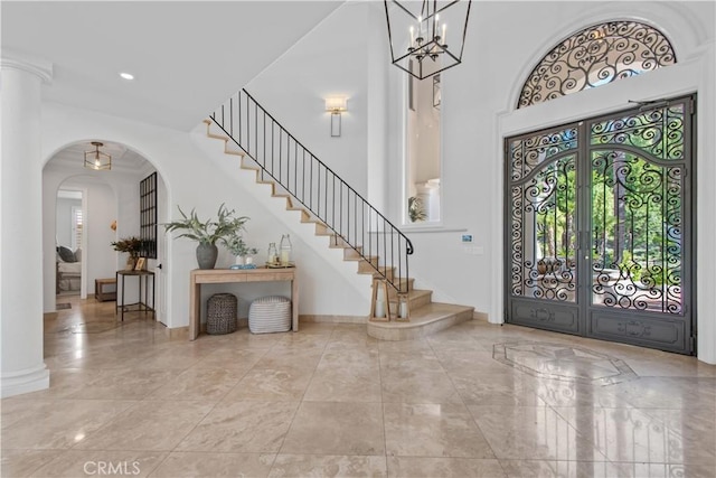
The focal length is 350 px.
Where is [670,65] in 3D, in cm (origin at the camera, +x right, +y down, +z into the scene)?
(331, -183, 370)

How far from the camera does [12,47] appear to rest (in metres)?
2.67

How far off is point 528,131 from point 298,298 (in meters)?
3.92

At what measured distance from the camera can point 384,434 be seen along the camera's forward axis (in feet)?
7.18

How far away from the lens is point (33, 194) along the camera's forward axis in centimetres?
288

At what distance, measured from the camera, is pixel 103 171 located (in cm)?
646

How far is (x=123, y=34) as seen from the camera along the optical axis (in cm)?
254

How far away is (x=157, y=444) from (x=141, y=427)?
11.4 inches

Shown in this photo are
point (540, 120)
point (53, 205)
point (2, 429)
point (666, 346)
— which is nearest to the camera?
point (2, 429)

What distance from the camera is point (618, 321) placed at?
4102 mm

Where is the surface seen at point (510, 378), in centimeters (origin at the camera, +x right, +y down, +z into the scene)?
(134, 122, 307)

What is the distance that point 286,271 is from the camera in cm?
471

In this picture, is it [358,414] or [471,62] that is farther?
[471,62]

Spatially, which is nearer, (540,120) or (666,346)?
(666,346)

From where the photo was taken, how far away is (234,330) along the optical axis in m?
4.71

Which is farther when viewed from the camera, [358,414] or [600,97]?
[600,97]

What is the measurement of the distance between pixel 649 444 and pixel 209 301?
4.52m

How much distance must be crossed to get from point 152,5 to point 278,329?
3651 mm

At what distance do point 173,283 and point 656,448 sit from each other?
15.9 feet

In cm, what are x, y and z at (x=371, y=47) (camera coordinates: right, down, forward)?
(25, -345, 632)

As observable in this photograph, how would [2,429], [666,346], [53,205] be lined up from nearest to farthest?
[2,429] < [666,346] < [53,205]

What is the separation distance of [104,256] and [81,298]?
3.18ft

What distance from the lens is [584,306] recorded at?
4352 mm
